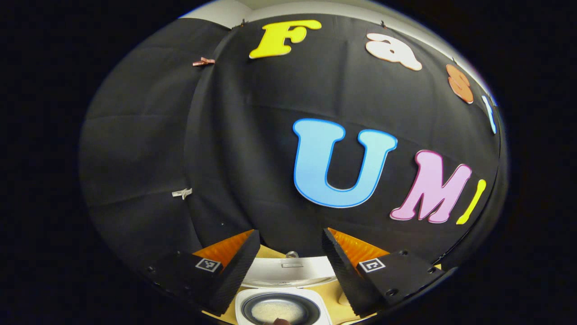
Prompt: The spot at pixel [309, 78] is how far from the camera?
A: 38.7 cm B: 77.0 cm
Response: A

Prompt: The spot at pixel [255, 237] — depth?
A: 19.8 cm B: 12.9 cm C: 8.4 cm
Response: B

Prompt: Compared with the spot at pixel [281, 67], is the spot at pixel [190, 231] closer to the camera?
A: No B: Yes
Response: A

Prompt: Quick one: depth of the spot at pixel [285, 208]?
A: 26.9 cm B: 93.2 cm C: 50.0 cm D: 14.4 cm
Response: C

Prompt: Please tell me the depth of the spot at pixel [232, 132] as seen from the camera.
A: 48.3 cm B: 102.1 cm C: 22.9 cm
Response: A

Prompt: Measure how far the spot at pixel [232, 132] and the spot at pixel [281, 67] are from each other.
A: 10.5 cm B: 18.4 cm C: 5.9 cm D: 32.5 cm
Response: D

